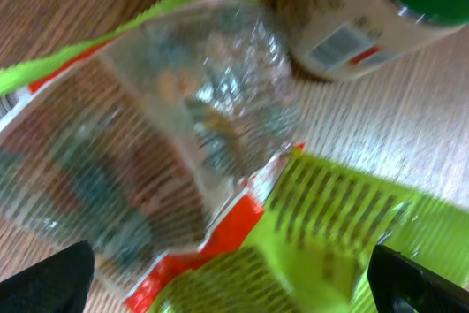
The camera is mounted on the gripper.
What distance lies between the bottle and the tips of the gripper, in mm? 98
